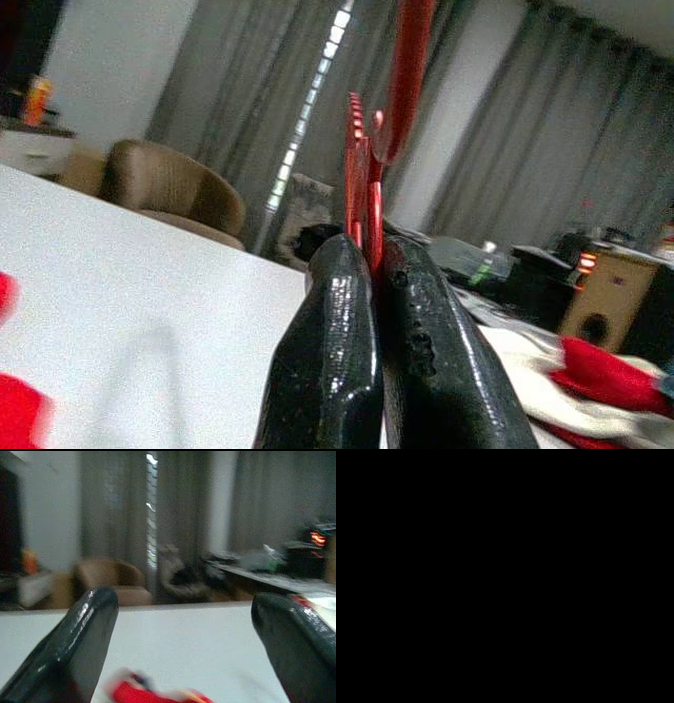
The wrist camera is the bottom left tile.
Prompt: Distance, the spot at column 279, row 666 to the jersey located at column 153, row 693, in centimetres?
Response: Best guess: 24.4 centimetres.

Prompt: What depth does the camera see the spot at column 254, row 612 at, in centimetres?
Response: Approximately 9.8 centimetres.

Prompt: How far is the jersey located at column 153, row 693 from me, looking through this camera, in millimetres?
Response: Maybe 282 millimetres.

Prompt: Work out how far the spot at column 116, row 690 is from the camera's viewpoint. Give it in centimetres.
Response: The camera is 28.7 centimetres from the spot at column 116, row 690.

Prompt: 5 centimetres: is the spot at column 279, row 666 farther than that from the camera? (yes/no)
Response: Yes.

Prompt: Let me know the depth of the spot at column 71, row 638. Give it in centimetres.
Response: The spot at column 71, row 638 sits about 6.3 centimetres away.

